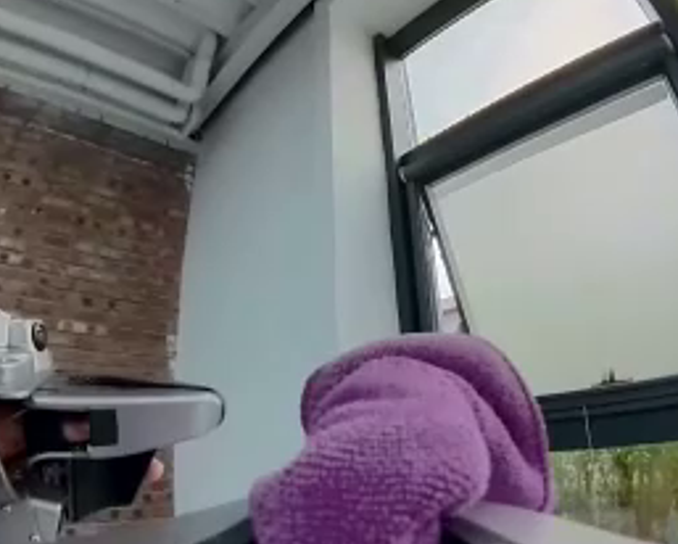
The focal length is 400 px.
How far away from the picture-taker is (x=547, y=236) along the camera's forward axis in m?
0.992

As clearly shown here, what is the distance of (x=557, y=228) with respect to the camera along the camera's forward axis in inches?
38.28

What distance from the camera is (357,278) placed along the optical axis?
1043 mm

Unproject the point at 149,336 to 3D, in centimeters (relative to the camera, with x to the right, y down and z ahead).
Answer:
(-87.0, 29.0, 173.0)

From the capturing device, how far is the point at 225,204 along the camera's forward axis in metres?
1.637

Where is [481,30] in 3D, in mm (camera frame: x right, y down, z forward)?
(478, -836, 1207)

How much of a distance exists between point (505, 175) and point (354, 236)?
488 millimetres

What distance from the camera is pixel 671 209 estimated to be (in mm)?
757

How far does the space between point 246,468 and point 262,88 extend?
1.483 meters

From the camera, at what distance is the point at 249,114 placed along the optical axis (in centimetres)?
168.5

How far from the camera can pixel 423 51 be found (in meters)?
1.403

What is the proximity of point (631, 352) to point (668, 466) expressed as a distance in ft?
0.897

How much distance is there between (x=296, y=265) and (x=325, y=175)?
0.269m

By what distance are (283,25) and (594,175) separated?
4.547ft

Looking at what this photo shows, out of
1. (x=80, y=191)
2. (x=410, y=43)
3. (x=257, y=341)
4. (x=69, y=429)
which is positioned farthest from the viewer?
(x=80, y=191)

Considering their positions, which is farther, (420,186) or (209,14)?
(209,14)

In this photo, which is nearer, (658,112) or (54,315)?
(658,112)

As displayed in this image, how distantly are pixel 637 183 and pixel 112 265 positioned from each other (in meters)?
1.978

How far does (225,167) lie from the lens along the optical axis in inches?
68.46

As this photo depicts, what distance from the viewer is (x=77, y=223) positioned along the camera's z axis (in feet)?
5.388

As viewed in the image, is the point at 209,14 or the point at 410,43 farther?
the point at 209,14

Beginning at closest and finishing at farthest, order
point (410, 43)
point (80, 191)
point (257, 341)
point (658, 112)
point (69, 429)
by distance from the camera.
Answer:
point (69, 429), point (658, 112), point (257, 341), point (410, 43), point (80, 191)

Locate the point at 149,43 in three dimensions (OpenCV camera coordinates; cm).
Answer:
(-98.9, -117.7, 182.3)
